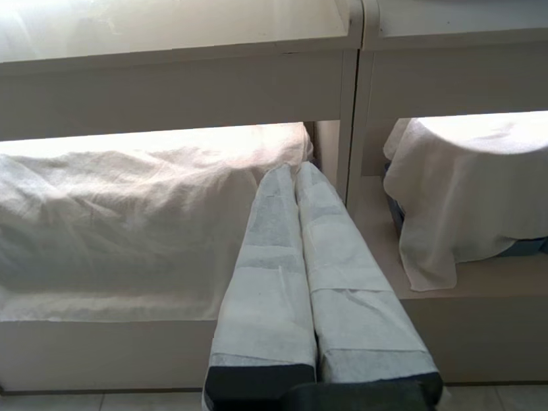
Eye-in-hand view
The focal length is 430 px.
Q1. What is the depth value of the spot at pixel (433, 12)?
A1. Approximately 47.1 centimeters.

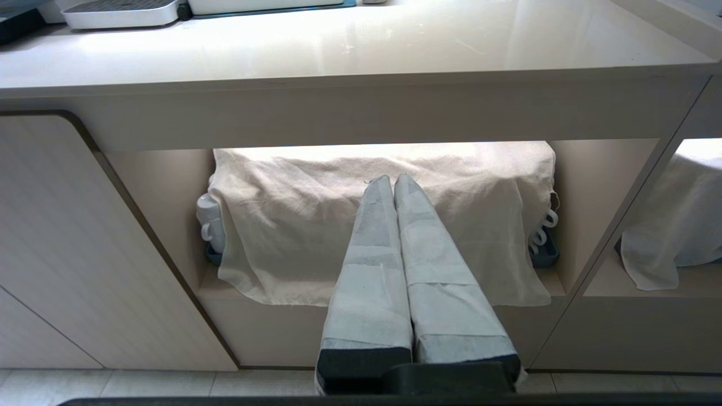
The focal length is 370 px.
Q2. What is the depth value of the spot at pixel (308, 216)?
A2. Approximately 76.9 centimeters.

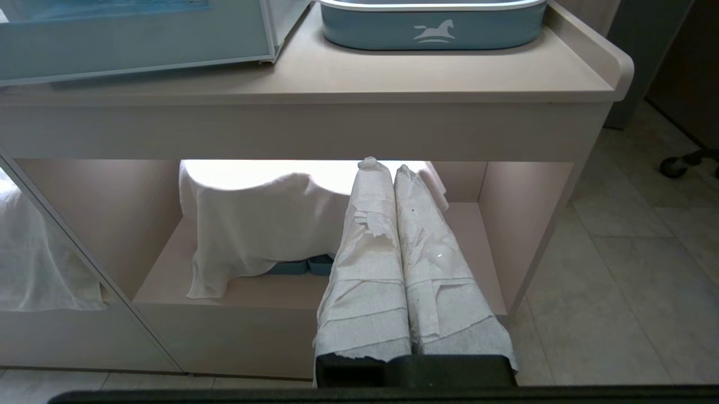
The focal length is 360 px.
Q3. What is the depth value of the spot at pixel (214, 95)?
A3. Approximately 44.5 centimeters.

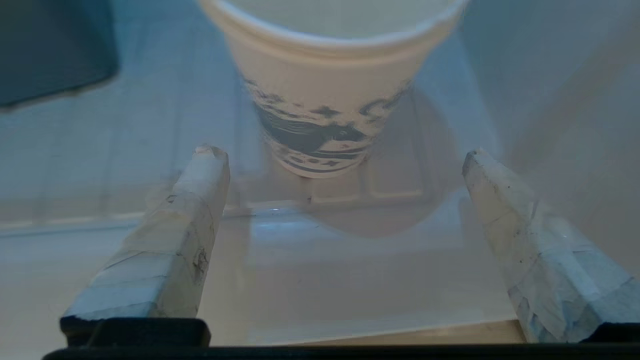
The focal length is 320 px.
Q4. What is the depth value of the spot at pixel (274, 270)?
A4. Approximately 18.5 centimeters.

